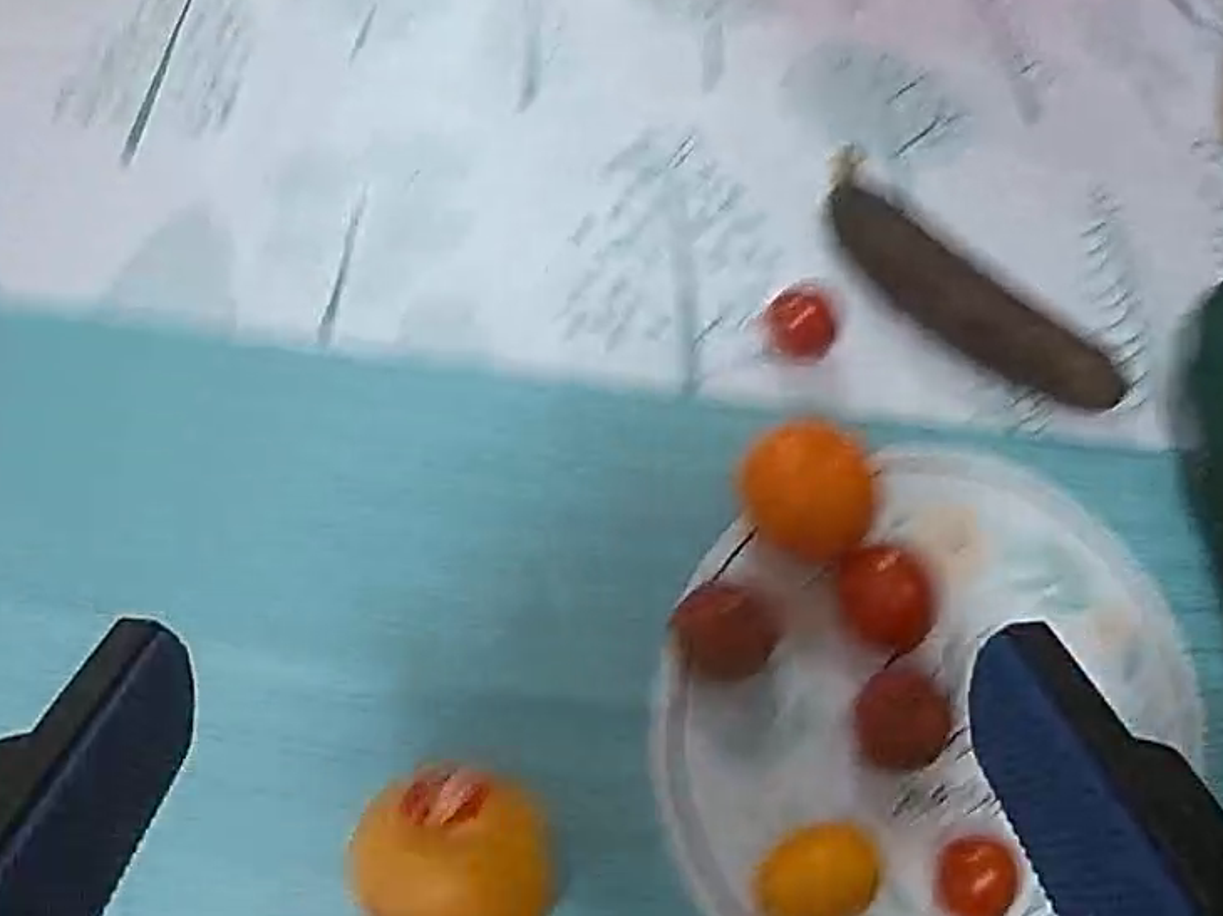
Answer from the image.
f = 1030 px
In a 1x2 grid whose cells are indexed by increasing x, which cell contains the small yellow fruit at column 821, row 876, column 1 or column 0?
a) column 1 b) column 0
a) column 1

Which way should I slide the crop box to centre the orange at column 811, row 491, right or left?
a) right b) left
a) right

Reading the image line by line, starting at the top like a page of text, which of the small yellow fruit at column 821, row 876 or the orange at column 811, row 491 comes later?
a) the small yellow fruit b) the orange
a) the small yellow fruit

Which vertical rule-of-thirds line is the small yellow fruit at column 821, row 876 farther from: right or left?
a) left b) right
a) left

